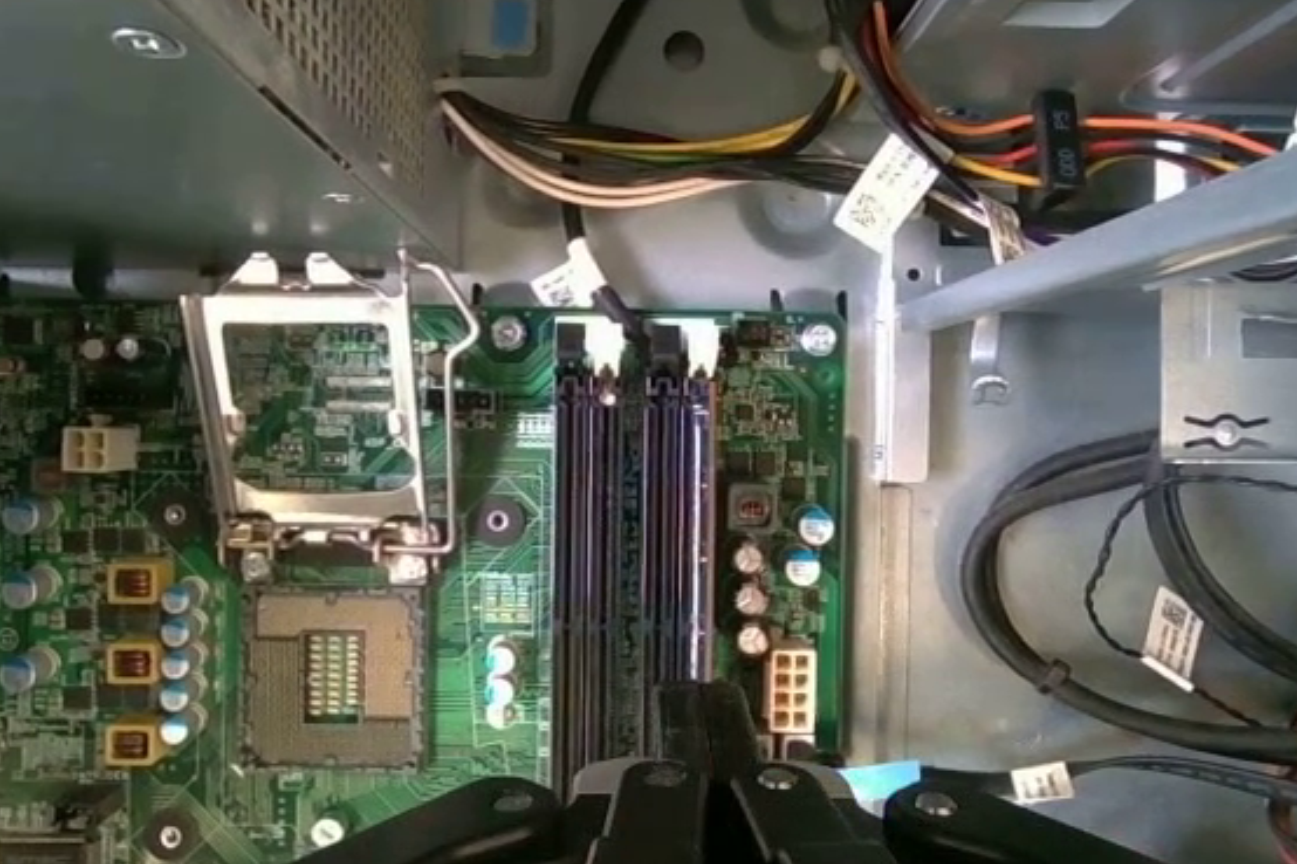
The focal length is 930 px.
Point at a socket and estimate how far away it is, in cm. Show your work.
Pixel: (328, 673)
Edge pixels: (244, 680), (417, 680)
Span in the image = 417 - 244 = 173 px
Real span: about 4.0 cm
Depth = focal length * real span / span in the image = 930 * 4.0 / 173 = 21.5 cm
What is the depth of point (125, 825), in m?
0.21
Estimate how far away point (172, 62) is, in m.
0.09
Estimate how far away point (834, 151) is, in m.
0.22
